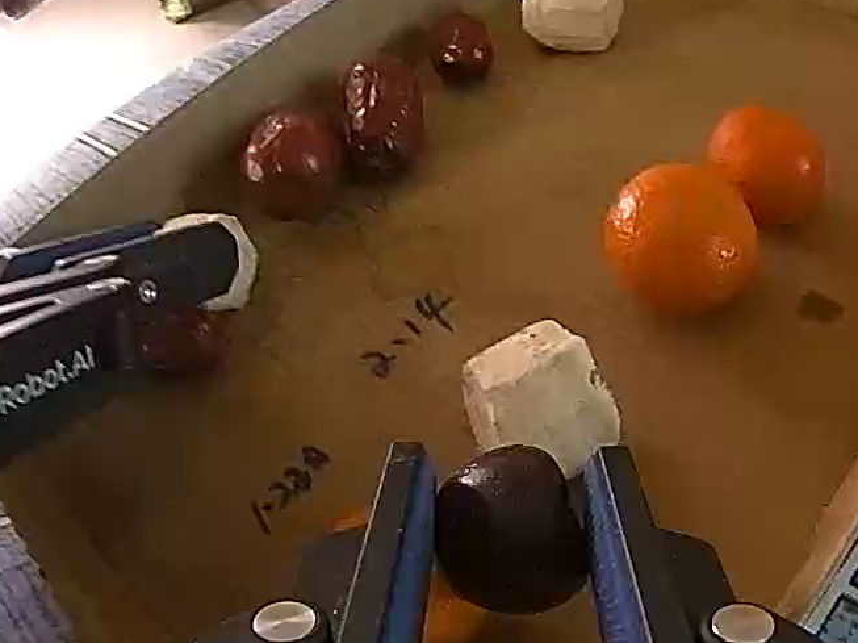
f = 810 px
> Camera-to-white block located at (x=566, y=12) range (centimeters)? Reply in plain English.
It's 26 cm away.
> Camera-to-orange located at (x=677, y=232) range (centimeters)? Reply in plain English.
It's 17 cm away.
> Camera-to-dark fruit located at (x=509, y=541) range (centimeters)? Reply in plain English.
It's 11 cm away.
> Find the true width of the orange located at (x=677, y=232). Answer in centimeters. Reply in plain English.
About 3 cm.
